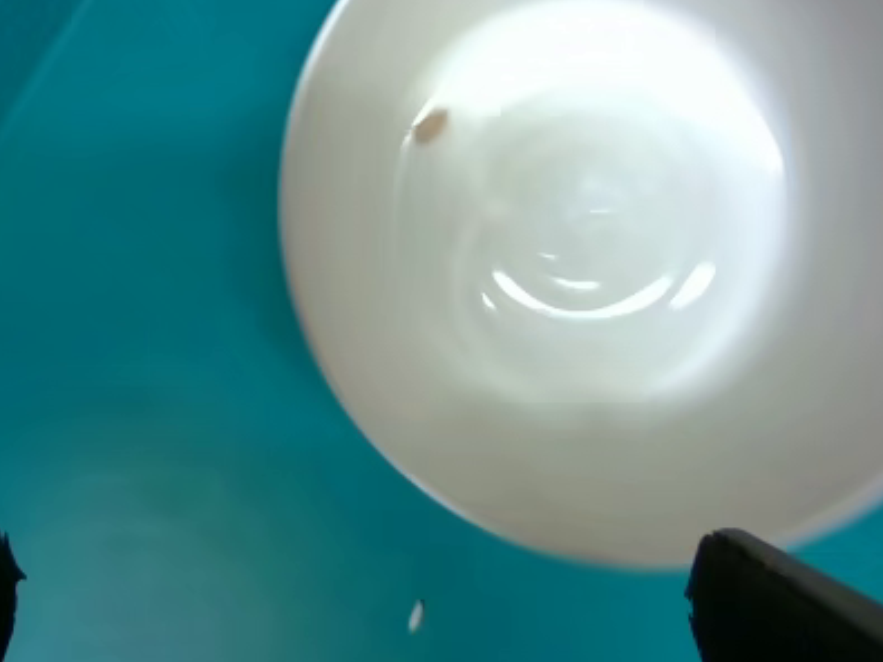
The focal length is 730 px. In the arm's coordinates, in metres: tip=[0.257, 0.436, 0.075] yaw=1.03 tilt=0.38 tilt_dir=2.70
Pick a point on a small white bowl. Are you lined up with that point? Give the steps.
Small white bowl: at (667, 150)
Spot straight below the gripper: (366, 434)
Gap right in the picture ≈ 0.066 m
Gap up in the picture ≈ 0.065 m
Picture right, in the arm's axes = (cos(yaw), sin(yaw)) = (cos(1.03), sin(1.03)) = (0.515, 0.857)
Picture up, in the arm's axes = (-sin(yaw), cos(yaw)) = (-0.857, 0.515)
Move = gap right * picture right + gap up * picture up = 0.066 * (0.515, 0.857) + 0.065 * (-0.857, 0.515) = (-0.022, 0.090) m
New position = tip + move = (0.257, 0.436) + (-0.022, 0.090) = (0.235, 0.526) m
Length of the move = sqrt((-0.022)^2 + 0.090^2) = 0.093 m
Lined up (within 0.02 m)? 0.093 >= 0.02, so no
